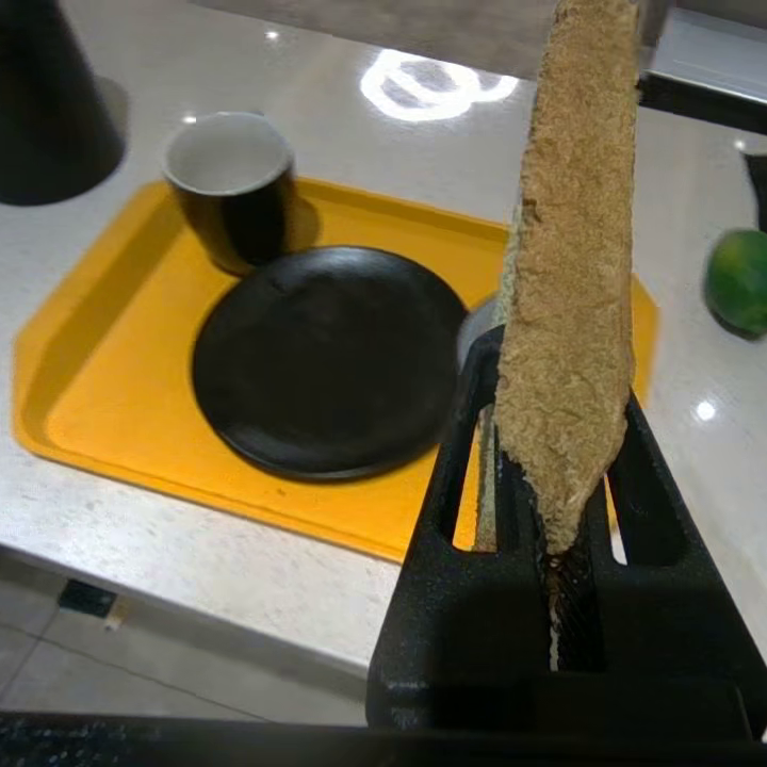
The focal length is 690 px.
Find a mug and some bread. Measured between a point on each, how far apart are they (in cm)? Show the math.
Mug: at (229, 156), depth: about 52.2 cm
Bread: at (566, 369), depth: about 8.6 cm
Offset in the image plane: about 26.2 cm
Depth offset = 52.2 - 8.6 = 43.6 cm
Total distance = sqrt(offset in the image plane^2 + depth offset^2) = sqrt(26.2^2 + 43.6^2) = 50.9 cm
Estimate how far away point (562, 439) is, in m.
0.082
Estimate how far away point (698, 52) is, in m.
1.797
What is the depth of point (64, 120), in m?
0.549
